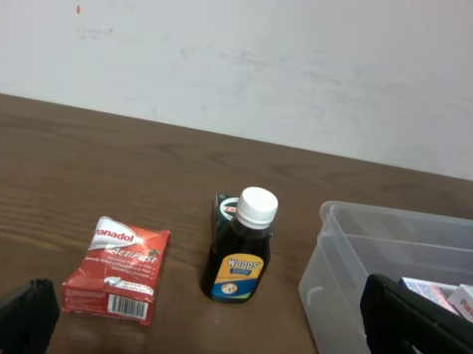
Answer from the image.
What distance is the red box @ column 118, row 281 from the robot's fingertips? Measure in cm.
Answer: The red box @ column 118, row 281 is 17.2 cm away.
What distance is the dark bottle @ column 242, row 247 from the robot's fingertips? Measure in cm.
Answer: The dark bottle @ column 242, row 247 is 16.7 cm away.
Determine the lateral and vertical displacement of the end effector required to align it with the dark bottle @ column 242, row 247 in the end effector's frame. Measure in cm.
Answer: Move 3.3 cm right and 9.0 cm down.
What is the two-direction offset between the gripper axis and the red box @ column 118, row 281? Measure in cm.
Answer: Move the gripper 6.4 cm left and 10.8 cm down.
